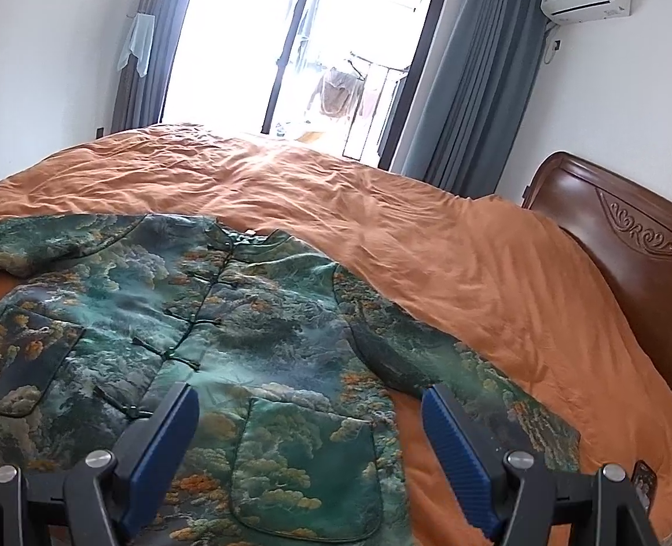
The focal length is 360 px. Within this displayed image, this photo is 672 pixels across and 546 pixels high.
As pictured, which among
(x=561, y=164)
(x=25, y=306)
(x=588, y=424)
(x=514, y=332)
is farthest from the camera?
(x=561, y=164)

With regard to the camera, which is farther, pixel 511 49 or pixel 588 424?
pixel 511 49

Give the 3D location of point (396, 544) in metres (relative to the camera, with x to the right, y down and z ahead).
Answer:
(0.059, 0.237, 0.242)

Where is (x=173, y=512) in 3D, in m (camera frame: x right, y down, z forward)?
(-0.123, 0.185, 0.208)

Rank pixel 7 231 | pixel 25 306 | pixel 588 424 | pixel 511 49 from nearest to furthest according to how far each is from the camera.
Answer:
pixel 25 306, pixel 7 231, pixel 588 424, pixel 511 49

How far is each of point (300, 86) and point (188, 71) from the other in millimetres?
944

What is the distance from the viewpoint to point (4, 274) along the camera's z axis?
0.35 m

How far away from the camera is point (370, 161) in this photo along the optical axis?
2884mm

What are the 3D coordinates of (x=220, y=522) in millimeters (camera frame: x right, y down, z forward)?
(-86, 193, 214)

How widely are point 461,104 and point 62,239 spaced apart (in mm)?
2520

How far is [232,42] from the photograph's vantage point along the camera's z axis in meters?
2.31

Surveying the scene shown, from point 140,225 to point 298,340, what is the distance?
0.36 m

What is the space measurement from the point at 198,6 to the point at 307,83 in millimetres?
1162

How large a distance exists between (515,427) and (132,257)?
2.065ft

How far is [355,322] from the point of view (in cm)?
52.6

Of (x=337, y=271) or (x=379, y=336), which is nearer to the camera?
(x=379, y=336)

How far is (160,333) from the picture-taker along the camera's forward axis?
0.38 meters

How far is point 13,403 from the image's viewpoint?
0.21 meters

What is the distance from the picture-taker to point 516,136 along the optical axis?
2.33 m

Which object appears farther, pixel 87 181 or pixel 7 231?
pixel 87 181

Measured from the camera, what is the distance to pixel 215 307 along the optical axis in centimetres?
47.3

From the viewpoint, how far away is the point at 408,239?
1015 mm

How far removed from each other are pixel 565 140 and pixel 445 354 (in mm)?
1955
